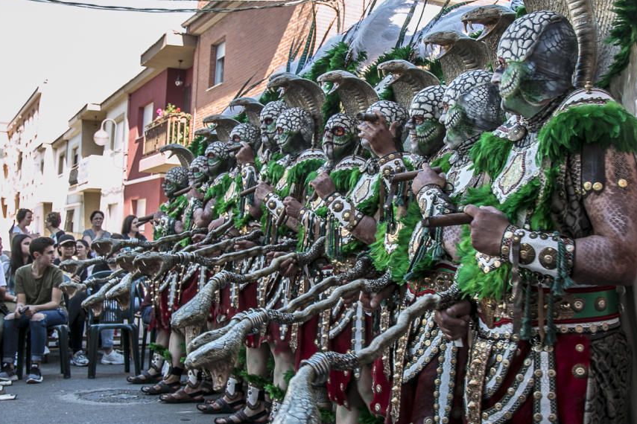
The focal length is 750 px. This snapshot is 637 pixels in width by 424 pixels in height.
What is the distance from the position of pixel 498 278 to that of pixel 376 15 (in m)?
3.36

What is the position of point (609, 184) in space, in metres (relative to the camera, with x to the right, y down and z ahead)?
(0.84, -0.08, 2.14)

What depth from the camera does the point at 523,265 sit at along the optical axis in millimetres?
2163

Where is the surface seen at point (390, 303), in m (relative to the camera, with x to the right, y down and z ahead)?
(0.33, 0.43, 3.48)

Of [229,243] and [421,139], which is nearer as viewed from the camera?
[421,139]

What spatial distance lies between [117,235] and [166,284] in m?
3.11

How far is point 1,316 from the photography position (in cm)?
786

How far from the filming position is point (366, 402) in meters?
3.66

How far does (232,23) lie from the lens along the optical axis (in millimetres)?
16010

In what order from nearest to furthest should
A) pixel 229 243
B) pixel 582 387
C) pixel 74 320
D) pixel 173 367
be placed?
pixel 582 387, pixel 229 243, pixel 173 367, pixel 74 320

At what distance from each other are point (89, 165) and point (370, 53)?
2166 centimetres

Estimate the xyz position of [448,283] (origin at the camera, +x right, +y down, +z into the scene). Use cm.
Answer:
(51, 28, 290)

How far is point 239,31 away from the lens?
1560 centimetres

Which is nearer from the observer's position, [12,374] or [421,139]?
[421,139]

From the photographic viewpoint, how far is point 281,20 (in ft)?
44.8

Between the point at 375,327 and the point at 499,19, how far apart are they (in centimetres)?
154

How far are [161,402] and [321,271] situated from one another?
9.04 ft

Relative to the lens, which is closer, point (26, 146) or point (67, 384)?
point (67, 384)

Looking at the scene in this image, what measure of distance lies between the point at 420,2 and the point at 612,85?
4.13 metres

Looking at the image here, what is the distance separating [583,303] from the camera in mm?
2249

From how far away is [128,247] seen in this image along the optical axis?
20.3ft

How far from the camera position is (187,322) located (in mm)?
2506

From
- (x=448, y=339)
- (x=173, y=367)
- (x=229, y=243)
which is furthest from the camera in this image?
(x=173, y=367)
